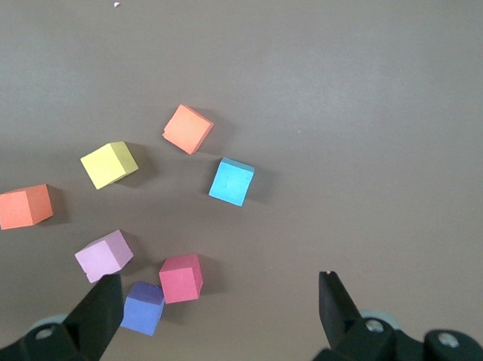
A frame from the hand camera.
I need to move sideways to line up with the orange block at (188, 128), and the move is 7.6 cm left.
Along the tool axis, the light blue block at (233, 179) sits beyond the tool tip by 39.3 cm.
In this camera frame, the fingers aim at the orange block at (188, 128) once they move up.
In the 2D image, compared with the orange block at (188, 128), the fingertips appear lower.
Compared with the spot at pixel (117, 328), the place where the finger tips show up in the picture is higher.
